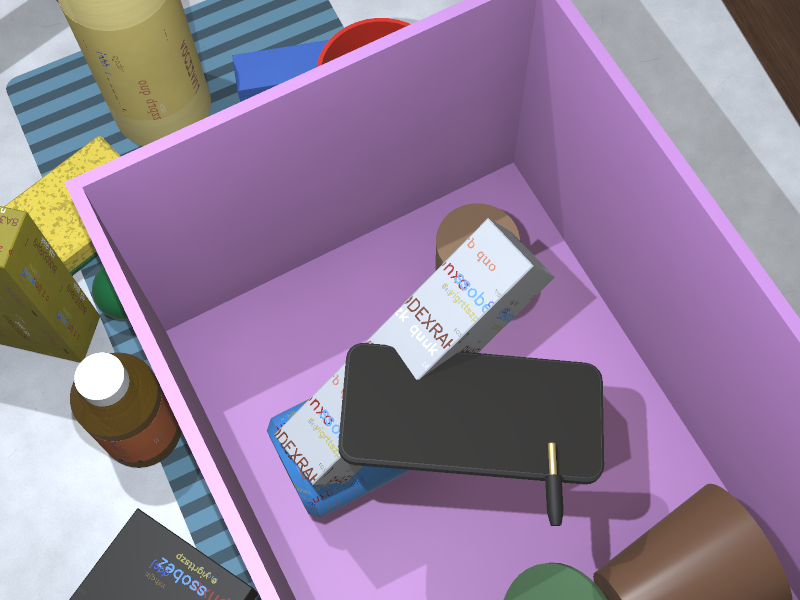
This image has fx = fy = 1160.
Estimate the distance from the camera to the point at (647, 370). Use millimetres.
804 mm

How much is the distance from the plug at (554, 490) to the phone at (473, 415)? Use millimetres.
60 mm

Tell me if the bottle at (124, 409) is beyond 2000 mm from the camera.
No

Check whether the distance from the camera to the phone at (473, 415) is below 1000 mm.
Yes

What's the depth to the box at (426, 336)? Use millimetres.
646 mm

